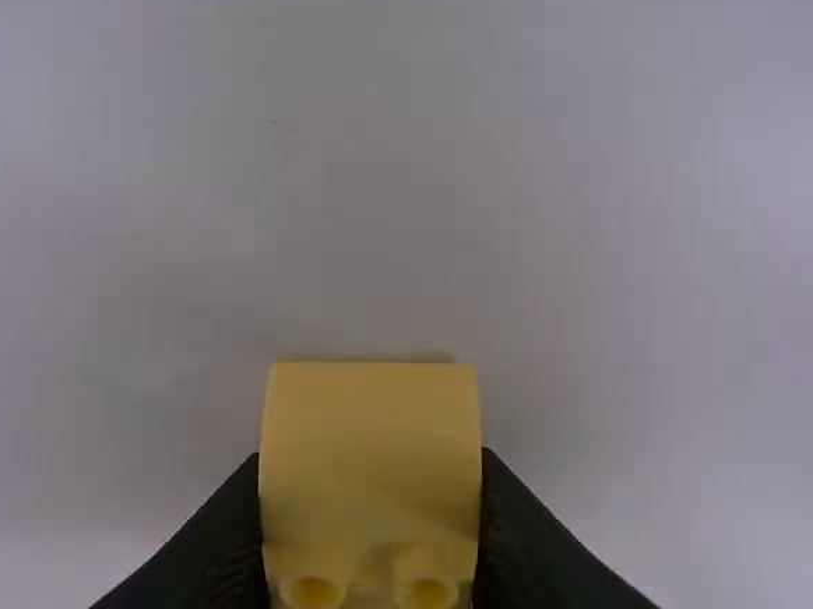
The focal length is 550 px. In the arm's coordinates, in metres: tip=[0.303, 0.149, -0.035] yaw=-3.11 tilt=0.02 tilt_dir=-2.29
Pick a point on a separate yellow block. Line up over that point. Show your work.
Separate yellow block: at (369, 454)
Going straight down, the gripper lands at: (371, 481)
Offset right in the picture ≈ -0.001 m
Offset up in the picture ≈ 0.014 m
Picture right, in the arm's axes = (cos(yaw), sin(yaw)) = (cos(-3.11), sin(-3.11)) = (-1.000, -0.032)
Picture up, in the arm's axes = (-sin(yaw), cos(yaw)) = (0.032, -1.000)
Move = offset right × picture right + offset up × picture up = -0.001 × (-1.000, -0.032) + 0.014 × (0.032, -1.000) = (0.001, -0.014) m
New position = tip + move = (0.303, 0.149) + (0.001, -0.014) = (0.304, 0.135) m
Distance to move = √(0.001² + (-0.014)²) = 0.014 m
Lined up already (within 0.02 m)? 0.014 < 0.02, so yes
